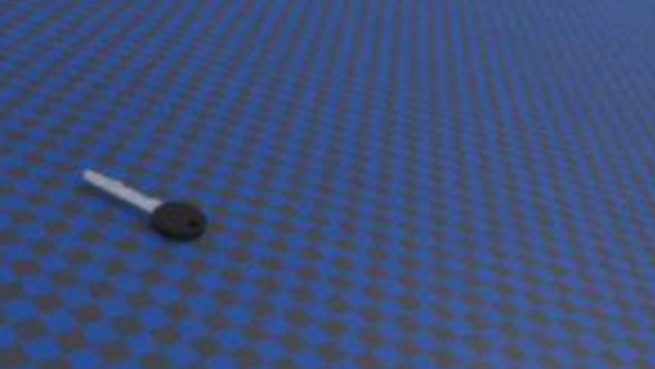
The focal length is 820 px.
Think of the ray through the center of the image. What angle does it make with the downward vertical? 61 deg
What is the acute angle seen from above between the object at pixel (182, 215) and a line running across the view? 15 deg
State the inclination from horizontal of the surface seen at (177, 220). 1 deg
